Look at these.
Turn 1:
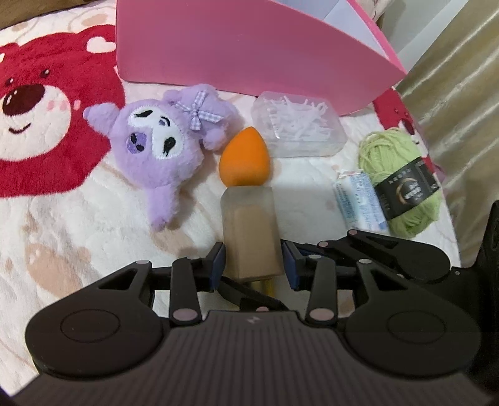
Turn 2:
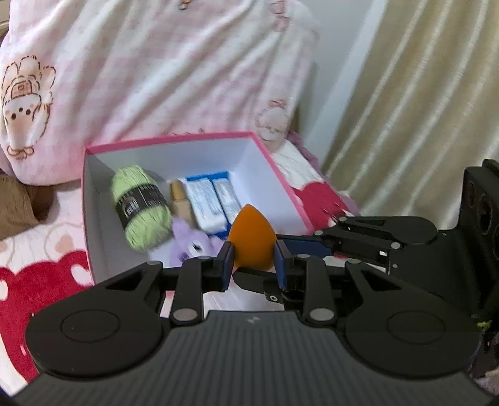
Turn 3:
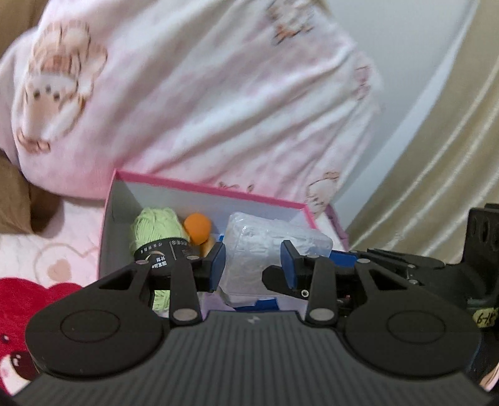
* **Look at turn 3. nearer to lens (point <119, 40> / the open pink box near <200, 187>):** Point <119, 40>
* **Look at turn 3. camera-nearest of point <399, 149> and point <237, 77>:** Point <237, 77>
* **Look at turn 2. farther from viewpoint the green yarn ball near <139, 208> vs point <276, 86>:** Point <276, 86>
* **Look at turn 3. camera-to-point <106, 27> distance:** 145 mm
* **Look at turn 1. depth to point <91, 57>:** 167 mm
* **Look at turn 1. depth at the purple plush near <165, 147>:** 142 mm
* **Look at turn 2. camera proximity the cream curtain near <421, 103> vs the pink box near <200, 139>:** The pink box
